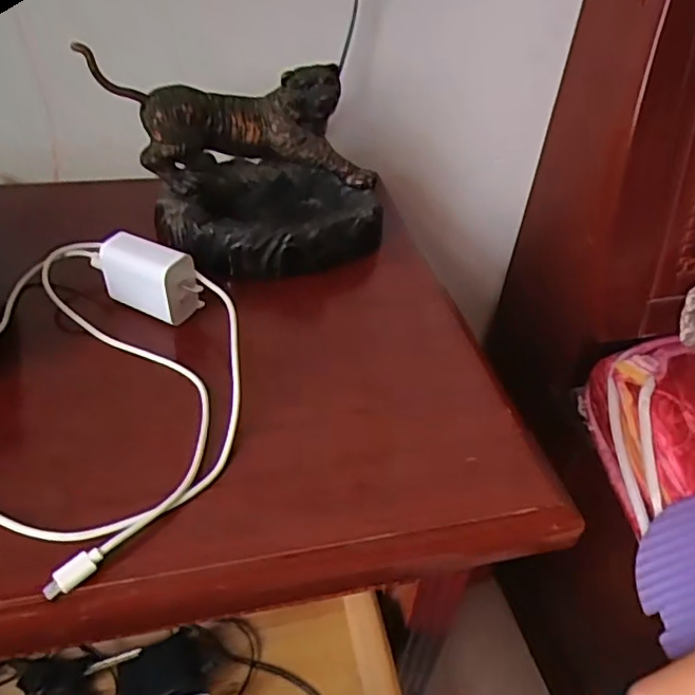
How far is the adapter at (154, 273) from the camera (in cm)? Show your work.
Edges: (93, 259), (203, 306)
Real size ≈ 7.9 cm
Size in the image = √((203 − 93)² + (306 − 259)²) = 120 px
Focal length ≈ 630 px
Distance = focal length × real size / size in the image = 630 × 7.9 / 120 = 41.5 cm
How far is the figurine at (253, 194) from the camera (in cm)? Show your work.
Edges: (71, 44), (378, 246)
Real size ≈ 27.4 cm
Size in the image = √((378 − 71)² + (246 − 44)²) = 367 px
Distance = focal length × real size / size in the image = 630 × 27.4 / 367 = 47.0 cm
